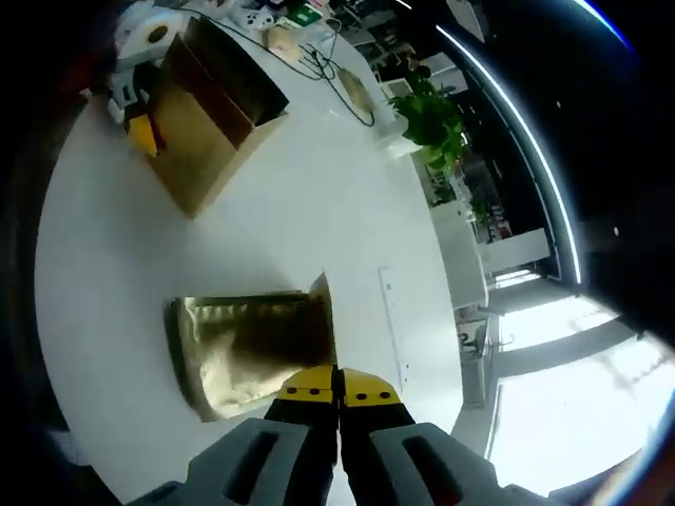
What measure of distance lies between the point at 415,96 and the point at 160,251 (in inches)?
29.58

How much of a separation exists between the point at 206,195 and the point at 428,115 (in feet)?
2.25

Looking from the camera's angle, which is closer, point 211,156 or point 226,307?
point 211,156

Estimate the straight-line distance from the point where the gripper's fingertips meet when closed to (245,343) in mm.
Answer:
130

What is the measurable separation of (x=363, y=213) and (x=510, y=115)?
4.65 m

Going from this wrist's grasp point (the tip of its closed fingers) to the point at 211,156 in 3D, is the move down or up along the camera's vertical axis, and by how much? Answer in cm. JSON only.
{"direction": "up", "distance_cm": 13.1}

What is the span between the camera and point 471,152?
4301 millimetres

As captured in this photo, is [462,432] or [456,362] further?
[462,432]

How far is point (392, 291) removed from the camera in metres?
0.50

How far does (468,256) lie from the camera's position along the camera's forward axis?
99.8 centimetres

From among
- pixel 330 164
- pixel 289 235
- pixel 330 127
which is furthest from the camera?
pixel 330 127

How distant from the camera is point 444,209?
2828mm

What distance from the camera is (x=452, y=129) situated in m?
0.57

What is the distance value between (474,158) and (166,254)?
5.76 metres

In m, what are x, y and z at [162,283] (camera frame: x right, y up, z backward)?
(-0.175, -0.023, -0.159)

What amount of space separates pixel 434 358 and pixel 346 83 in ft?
3.24

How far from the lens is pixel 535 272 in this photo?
378.7 centimetres

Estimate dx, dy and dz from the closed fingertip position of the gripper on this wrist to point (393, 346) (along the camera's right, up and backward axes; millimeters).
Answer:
(90, -133, -325)

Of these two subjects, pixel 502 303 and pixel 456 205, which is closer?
pixel 456 205

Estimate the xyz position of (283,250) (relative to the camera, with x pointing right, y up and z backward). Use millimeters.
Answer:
(-86, 12, -292)

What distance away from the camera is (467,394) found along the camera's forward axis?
1244 mm

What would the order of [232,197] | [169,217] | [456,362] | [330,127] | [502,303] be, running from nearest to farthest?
[169,217] < [232,197] < [330,127] < [456,362] < [502,303]

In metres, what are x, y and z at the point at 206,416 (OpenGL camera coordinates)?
(-0.135, -0.151, -0.142)

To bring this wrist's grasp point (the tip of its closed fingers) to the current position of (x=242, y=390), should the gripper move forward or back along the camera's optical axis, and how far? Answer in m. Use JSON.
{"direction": "forward", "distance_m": 0.045}

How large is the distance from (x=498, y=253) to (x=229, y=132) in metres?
5.24

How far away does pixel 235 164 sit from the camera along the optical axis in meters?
0.15

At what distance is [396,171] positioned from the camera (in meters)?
0.77
